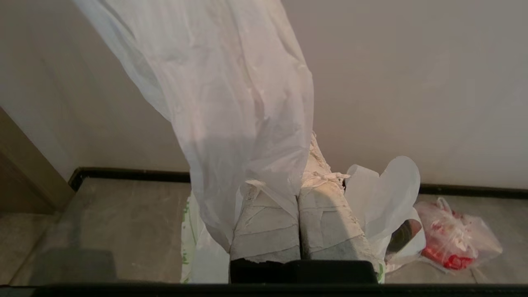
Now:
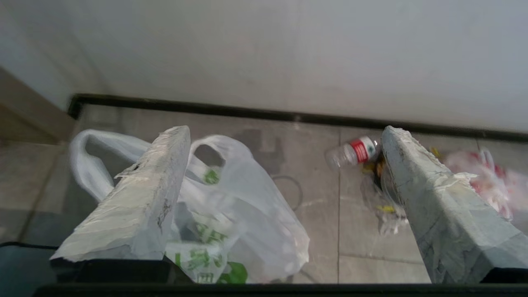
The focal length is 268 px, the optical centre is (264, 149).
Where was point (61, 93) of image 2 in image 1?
[68, 166]
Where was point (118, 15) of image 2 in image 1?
[135, 97]
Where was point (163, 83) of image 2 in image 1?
[162, 154]
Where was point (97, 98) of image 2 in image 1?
[98, 172]
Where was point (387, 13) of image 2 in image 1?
[335, 89]
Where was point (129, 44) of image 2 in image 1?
[140, 119]
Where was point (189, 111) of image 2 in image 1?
[181, 180]
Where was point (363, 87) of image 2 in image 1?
[330, 149]
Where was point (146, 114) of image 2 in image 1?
[142, 185]
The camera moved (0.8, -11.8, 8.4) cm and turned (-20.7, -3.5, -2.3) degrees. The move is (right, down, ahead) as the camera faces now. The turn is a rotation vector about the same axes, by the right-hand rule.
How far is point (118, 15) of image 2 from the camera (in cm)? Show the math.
Match in image 1: (135, 97)
Lens distortion: small
With the camera's turn undone = (135, 97) rotated by (20.7, 3.5, 2.3) degrees = (141, -19)
Shift in y = -19 - 15 = -34 px
Pixels from centre = -19 - 149 = -168 px
Depth = (focal length · move down - pixels from centre · move ahead) / shift = (268 · (-11.8) - (-168) · 8.4) / (-34) = (-3162.4 - (-1411.2)) / (-34) = -1751.2 / (-34) = 51.5 cm
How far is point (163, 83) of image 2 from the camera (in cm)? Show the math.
Match in image 1: (162, 154)
Lens distortion: small
With the camera's turn undone = (162, 154) rotated by (20.7, 3.5, 2.3) degrees = (177, 50)
Shift in y = 50 - 83 = -33 px
Pixels from centre = 50 - 149 = -99 px
Depth = (focal length · move down - pixels from centre · move ahead) / shift = (268 · (-11.8) - (-99) · 8.4) / (-33) = (-3162.4 - (-831.6)) / (-33) = -2330.8 / (-33) = 70.6 cm
